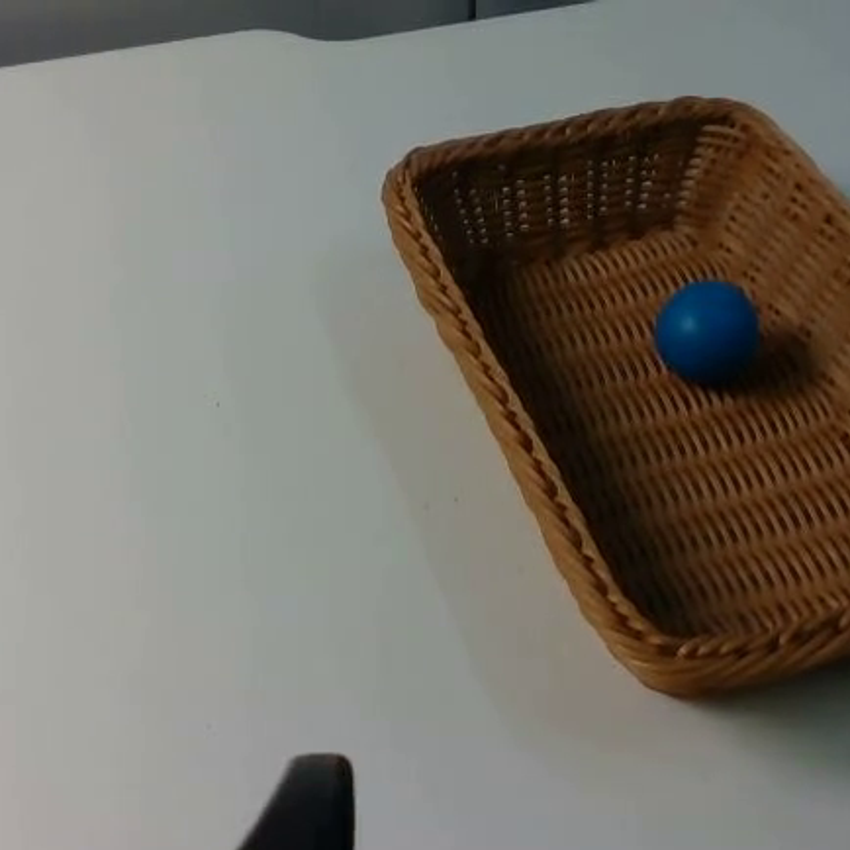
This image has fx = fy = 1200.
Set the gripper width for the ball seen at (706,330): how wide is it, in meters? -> Around 0.044 meters
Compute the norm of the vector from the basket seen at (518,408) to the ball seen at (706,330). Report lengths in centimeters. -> Around 11.0 centimeters
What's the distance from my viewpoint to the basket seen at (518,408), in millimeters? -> Around 456 millimeters
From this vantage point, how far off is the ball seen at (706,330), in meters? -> Around 0.515 meters
